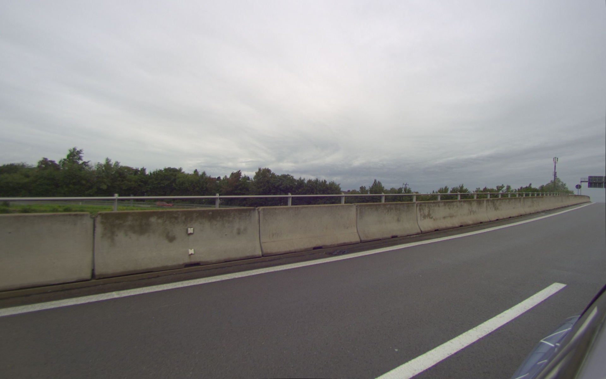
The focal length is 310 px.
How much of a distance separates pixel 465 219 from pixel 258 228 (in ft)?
31.1

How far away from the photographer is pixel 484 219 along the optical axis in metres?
13.6

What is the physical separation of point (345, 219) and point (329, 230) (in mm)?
621

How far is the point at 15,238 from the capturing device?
454 cm

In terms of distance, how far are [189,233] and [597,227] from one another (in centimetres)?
1535

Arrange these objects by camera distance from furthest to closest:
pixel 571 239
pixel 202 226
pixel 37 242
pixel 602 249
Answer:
pixel 571 239 → pixel 602 249 → pixel 202 226 → pixel 37 242

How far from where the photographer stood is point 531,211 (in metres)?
18.3

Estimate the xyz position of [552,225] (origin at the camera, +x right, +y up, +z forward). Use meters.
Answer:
(10.52, -1.56, 13.01)

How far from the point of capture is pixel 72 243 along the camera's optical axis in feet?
16.1

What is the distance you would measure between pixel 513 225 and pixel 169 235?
13864 millimetres

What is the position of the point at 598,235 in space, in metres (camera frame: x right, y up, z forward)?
(9.86, -1.56, 10.31)

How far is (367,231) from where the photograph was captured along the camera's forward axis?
8729 millimetres

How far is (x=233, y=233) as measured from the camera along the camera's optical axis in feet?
21.0

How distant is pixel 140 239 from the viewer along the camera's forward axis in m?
5.43

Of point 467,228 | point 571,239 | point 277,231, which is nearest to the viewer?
point 277,231

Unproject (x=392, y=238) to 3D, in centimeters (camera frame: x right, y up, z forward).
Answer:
(273, -149, 921)

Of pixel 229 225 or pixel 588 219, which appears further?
pixel 588 219

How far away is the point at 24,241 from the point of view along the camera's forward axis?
4557 millimetres

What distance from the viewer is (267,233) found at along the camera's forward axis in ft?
22.4

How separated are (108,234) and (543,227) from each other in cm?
1468

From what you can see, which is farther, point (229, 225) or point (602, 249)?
point (602, 249)

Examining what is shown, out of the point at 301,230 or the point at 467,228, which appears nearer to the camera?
the point at 301,230

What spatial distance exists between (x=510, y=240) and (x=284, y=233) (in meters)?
6.90
